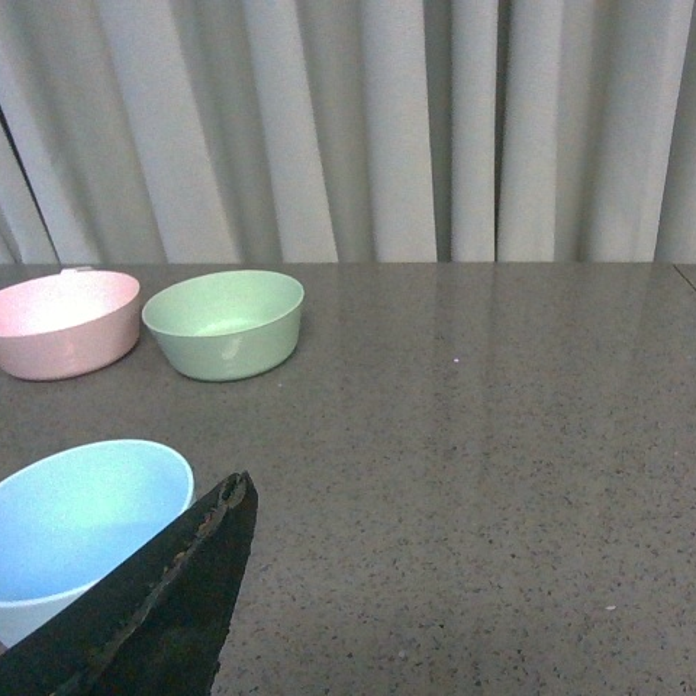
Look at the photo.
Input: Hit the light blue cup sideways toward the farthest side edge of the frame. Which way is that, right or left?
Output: Right.
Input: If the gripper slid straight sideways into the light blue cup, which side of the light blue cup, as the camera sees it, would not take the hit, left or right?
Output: Left.
